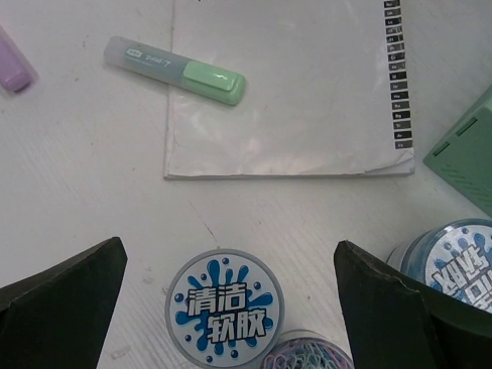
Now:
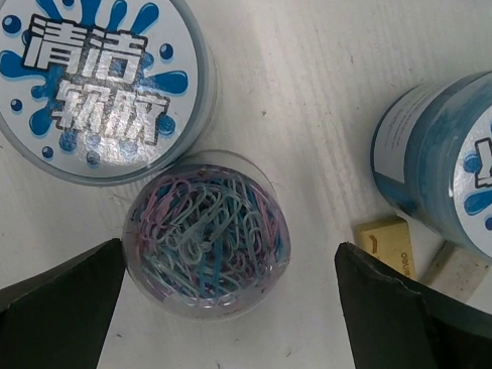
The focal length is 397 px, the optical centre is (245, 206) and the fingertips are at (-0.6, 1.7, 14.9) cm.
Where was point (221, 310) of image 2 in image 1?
out of view
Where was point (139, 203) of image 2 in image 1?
out of view
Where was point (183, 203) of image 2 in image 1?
out of view
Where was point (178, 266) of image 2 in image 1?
out of view
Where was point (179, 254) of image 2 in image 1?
out of view
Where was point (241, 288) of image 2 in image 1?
out of view
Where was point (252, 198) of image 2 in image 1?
[324, 351]
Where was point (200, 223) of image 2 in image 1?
out of view
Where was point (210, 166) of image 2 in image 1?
[292, 340]
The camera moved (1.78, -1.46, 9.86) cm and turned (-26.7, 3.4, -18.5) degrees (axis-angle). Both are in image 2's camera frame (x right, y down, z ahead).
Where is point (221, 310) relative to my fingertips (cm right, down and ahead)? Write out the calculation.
In image 1: out of view, so can't triangulate
Depth ≈ 15.0 cm
Right of the camera = (x - centre x) × depth / focal length = (221 - 245) × 15.0 / 397 = -0.9 cm
Down from the camera = (y - centre y) × depth / focal length = (310 - 206) × 15.0 / 397 = 3.9 cm
From the fingertips = (right, down, depth) - fingertips = (-0.9, 3.9, 15.0) - (-0.6, 1.7, 14.9) = (-0.3, 2.2, 0.1) cm
Between the fingers? maybe
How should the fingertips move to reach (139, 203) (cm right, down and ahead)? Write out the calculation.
In image 1: out of view, so can't triangulate
Depth ≈ 14.1 cm
Right of the camera = (x - centre x) × depth / focal length = (139 - 245) × 14.1 / 397 = -3.8 cm
Down from the camera = (y - centre y) × depth / focal length = (203 - 206) × 14.1 / 397 = -0.1 cm
From the fingertips = (right, down, depth) - fingertips = (-3.8, -0.1, 14.1) - (-0.6, 1.7, 14.9) = (-3.2, -1.8, -0.8) cm
Between the fingers? maybe
